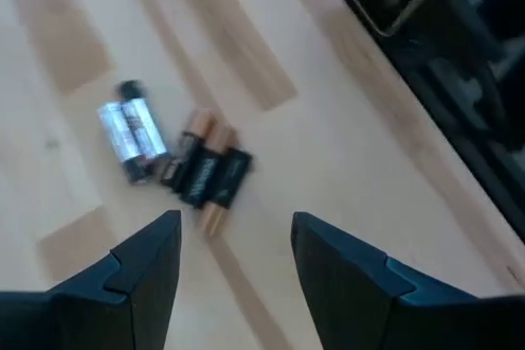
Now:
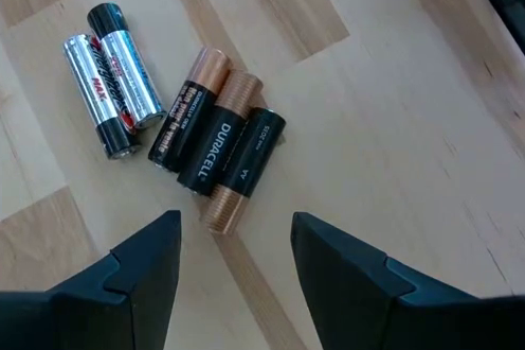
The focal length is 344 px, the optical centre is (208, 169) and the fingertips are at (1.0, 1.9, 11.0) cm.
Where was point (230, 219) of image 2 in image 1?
[215, 225]
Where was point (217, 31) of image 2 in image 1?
[206, 95]
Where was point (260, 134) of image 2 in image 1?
[235, 165]
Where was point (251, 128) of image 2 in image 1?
[228, 162]
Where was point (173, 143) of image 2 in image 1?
[175, 174]
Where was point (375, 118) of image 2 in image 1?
[317, 152]
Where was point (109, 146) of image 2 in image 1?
[131, 177]
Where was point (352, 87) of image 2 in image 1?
[300, 131]
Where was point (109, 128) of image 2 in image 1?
[130, 164]
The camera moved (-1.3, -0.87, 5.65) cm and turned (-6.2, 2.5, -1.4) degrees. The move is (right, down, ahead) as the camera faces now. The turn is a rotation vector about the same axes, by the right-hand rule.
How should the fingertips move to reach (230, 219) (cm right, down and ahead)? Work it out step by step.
Match in image 1: (215, 225)
Lens distortion: small
Corrected for the turn = (215, 225) rotated by (6.2, -2.5, 1.4) degrees = (199, 187)
Shift in y = 187 - 219 = -32 px
Pixels from centre = 187 - 169 = 18 px
Depth = (focal length * move down - pixels from centre * move ahead) / shift = (344 * (-0.87) - 18 * 5.65) / (-32) = (-299.28 - 101.7) / (-32) = -400.98 / (-32) = 12.5 cm
Right of the camera = (x - centre x) * depth / focal length = (230 - 208) * 12.5 / 344 = 0.8 cm
Down from the camera = (y - centre y) * depth / focal length = (219 - 169) * 12.5 / 344 = 1.8 cm
Offset = (right, down, depth) - fingertips = (0.8, 1.8, 12.5) - (1.0, 1.9, 11.0) = (-0.2, -0.1, 1.5) cm
Between the fingers? maybe
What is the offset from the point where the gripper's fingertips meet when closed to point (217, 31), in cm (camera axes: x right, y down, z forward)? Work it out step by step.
Match in image 1: (206, 95)
Lens distortion: small
Corrected for the turn = (206, 95) rotated by (6.2, -2.5, 1.4) degrees = (193, 55)
Shift in x = 193 - 217 = -24 px
Pixels from centre = 193 - 208 = -15 px
Depth = (focal length * move right - pixels from centre * move ahead) / shift = (344 * (-1.3) - (-15) * 5.65) / (-24) = (-447.2 - (-84.75)) / (-24) = -362.45 / (-24) = 15.1 cm
Right of the camera = (x - centre x) * depth / focal length = (217 - 208) * 15.1 / 344 = 0.4 cm
Down from the camera = (y - centre y) * depth / focal length = (31 - 169) * 15.1 / 344 = -6.1 cm
Offset = (right, down, depth) - fingertips = (0.4, -6.1, 15.1) - (1.0, 1.9, 11.0) = (-0.6, -8.0, 4.1) cm
Between the fingers? no
